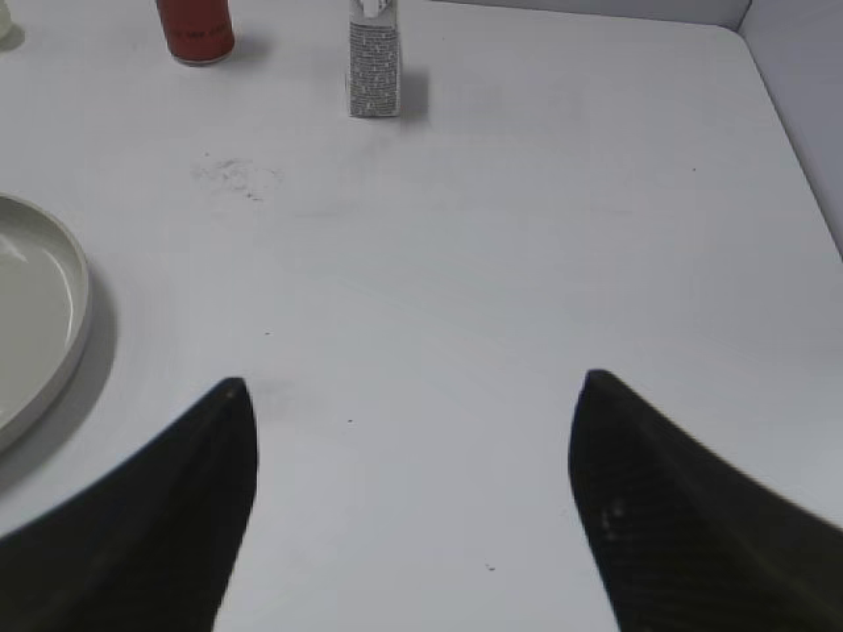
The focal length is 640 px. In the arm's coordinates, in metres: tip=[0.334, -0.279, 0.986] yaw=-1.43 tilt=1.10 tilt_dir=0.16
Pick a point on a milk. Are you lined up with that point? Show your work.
Milk: pixel (376, 61)
Going straight down, the gripper lands: below the image
Error right in the image ≈ -0.030 m
Error up in the image ≈ 0.379 m
Image right, in the arm's axes = (cos(yaw), sin(yaw)) = (cos(-1.43), sin(-1.43)) = (0.140, -0.990)
Image up, in the arm's axes = (-sin(yaw), cos(yaw)) = (0.990, 0.140)
Move = error right * image right + error up * image up = -0.030 * (0.140, -0.990) + 0.379 * (0.990, 0.140) = (0.371, 0.083) m
Target = tip + move = (0.334, -0.279) + (0.371, 0.083) = (0.705, -0.196) m
Length of the move = sqrt(0.371^2 + 0.083^2) = 0.380 m
Lined up (within 0.02 m)? 0.380 >= 0.02, so no
